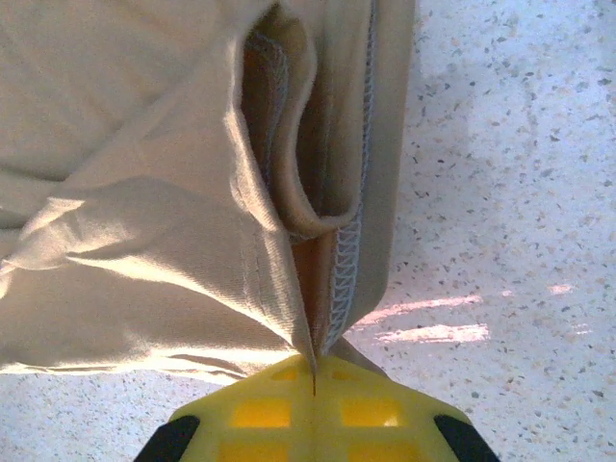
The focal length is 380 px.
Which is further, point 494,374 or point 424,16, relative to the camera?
point 494,374

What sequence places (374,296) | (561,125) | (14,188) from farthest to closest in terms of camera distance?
1. (14,188)
2. (374,296)
3. (561,125)

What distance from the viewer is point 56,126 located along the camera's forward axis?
0.659 ft

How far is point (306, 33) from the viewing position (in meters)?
0.138

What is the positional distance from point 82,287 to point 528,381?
23.8cm

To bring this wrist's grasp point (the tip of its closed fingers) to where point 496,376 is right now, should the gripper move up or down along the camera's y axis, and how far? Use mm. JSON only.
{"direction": "down", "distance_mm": 32}

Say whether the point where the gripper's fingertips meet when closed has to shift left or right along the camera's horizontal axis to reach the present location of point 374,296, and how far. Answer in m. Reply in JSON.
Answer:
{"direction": "right", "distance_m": 0.027}

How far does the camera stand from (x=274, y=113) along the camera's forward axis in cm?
14.6

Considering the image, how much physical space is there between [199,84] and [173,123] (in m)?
0.020

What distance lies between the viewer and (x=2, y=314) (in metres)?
0.246

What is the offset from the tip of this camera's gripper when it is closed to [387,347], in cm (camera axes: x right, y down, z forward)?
(3.7, 2.1, 9.4)

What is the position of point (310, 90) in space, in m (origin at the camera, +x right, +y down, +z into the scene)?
(0.000, -0.054, 0.141)

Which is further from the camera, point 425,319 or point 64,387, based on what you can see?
point 64,387

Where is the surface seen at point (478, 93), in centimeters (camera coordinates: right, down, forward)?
(6.3, -5.3, 14.0)

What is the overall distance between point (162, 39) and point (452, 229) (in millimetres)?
152

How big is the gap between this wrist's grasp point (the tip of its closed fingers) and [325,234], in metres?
0.051

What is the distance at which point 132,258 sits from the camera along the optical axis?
0.577ft

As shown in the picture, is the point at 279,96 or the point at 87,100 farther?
the point at 87,100

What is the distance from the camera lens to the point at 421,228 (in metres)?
0.162

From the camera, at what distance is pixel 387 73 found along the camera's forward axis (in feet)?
0.462

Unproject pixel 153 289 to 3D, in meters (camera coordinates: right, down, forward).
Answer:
(-0.080, 0.028, 0.192)

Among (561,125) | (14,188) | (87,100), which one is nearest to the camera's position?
(561,125)

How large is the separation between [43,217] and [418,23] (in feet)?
0.680

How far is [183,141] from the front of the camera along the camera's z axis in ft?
0.505

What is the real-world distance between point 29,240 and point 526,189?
0.253 m

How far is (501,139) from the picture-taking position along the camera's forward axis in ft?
0.468

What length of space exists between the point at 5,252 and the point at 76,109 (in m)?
0.104
